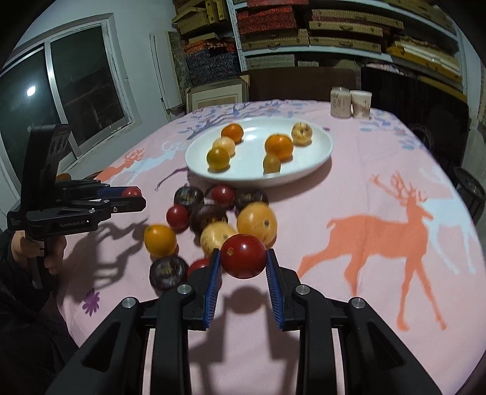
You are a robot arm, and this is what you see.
The red tomato at pixel column 243, row 254 vs the paper cup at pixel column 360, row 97: which one is larger in actual size?
Answer:
The paper cup
Would you say the white plate at pixel column 248, row 158 is closer to the viewer than the red tomato at pixel column 243, row 254, or farther from the viewer?
Answer:
Farther
Would you say the orange at pixel column 159, row 238 is closer to the viewer than the white plate at pixel column 248, row 158, or farther from the viewer?
Answer:
Closer
right or left: where does the paper cup have to go to get to the red tomato at pixel column 243, row 254?
Answer:
Left
Tell me which way the orange at pixel column 159, row 238 should move sideways to be centred in the frame.
Answer:
Right
Depth check: is the orange at pixel column 159, row 238 closer to or farther from the camera than the paper cup is? Answer closer or farther.
Answer:
Closer
Which direction, right or left, would a robot push the paper cup to get it to the white plate at pixel column 248, row 158?
Answer:
Left
Compared to the paper cup, which way vertically is the white plate at pixel column 248, row 158 in the image, down or up?
Answer:
Down
